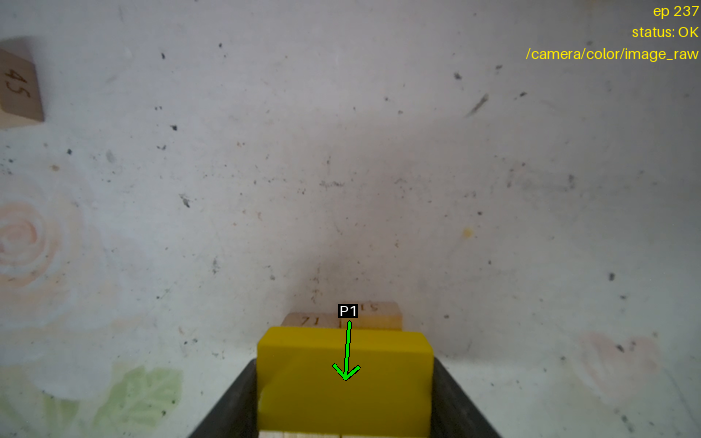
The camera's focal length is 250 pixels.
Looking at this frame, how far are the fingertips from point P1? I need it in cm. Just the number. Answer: 1.3
